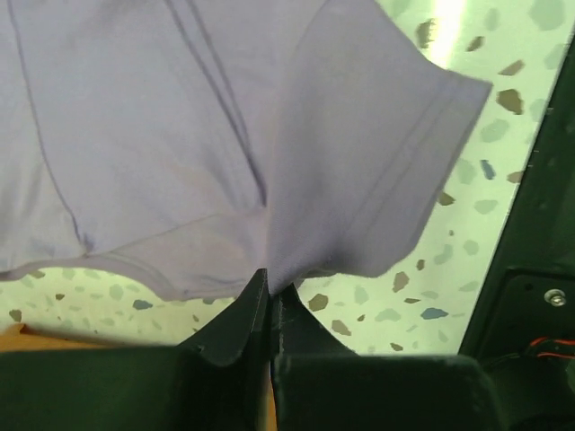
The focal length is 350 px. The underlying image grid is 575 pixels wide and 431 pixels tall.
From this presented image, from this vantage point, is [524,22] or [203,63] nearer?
[524,22]

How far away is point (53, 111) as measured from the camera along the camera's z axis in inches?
10.73

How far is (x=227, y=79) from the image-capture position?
243mm

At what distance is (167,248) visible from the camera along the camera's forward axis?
1.021 ft

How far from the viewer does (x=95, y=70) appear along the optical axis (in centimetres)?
25.4

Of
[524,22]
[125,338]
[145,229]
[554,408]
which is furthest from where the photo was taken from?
[125,338]

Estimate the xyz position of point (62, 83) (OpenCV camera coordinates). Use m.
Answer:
(-0.174, -0.102, 0.261)

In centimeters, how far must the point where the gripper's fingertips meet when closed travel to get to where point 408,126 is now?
14.2

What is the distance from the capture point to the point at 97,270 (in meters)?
0.335

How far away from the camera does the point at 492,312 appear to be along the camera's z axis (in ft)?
0.930

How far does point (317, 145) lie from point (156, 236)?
0.560 ft

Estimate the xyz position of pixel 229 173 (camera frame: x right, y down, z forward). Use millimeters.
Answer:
(-50, -35, 273)

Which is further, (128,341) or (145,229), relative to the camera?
(128,341)

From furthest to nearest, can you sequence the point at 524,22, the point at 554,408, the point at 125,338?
the point at 125,338, the point at 554,408, the point at 524,22

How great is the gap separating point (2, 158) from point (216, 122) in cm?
19.8

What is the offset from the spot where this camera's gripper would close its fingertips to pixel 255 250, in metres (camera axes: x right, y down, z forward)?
(-0.024, 0.003, 0.151)

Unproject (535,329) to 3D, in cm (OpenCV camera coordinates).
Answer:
(19.7, 9.1, 28.2)

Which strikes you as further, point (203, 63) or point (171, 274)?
point (171, 274)

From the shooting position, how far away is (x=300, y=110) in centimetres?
22.5

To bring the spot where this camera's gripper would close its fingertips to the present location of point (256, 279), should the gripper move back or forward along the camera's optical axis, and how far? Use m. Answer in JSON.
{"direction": "back", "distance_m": 0.021}

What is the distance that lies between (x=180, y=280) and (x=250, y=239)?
0.279ft

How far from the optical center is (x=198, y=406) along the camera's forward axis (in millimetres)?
42

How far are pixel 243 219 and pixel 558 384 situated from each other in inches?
10.66

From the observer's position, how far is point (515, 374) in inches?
10.52

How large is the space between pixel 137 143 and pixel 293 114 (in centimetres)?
13.2

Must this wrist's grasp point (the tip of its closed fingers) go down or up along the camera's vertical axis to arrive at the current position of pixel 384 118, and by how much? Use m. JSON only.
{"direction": "up", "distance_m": 0.089}

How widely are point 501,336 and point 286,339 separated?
0.932ft
